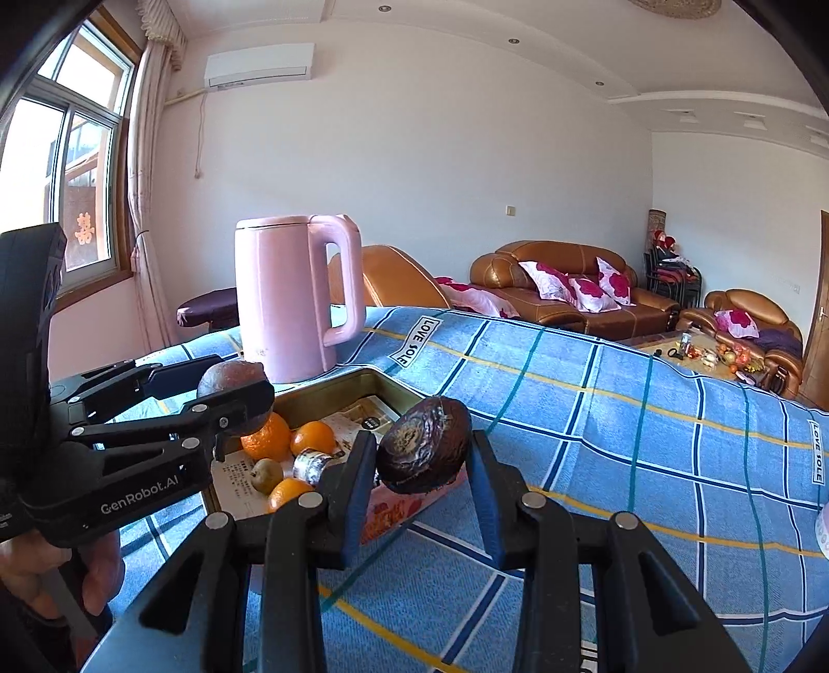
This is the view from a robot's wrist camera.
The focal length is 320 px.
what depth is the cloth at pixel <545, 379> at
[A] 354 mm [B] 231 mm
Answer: A
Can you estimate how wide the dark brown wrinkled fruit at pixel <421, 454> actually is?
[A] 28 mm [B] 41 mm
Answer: B
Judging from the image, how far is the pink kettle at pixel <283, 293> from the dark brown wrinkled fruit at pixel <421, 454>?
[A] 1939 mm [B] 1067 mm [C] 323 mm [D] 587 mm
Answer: C
